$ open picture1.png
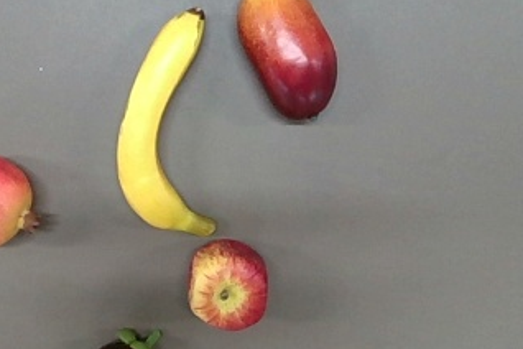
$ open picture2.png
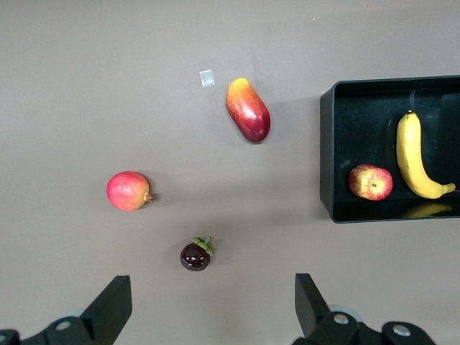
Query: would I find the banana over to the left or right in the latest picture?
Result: right
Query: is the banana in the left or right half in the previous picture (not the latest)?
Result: left
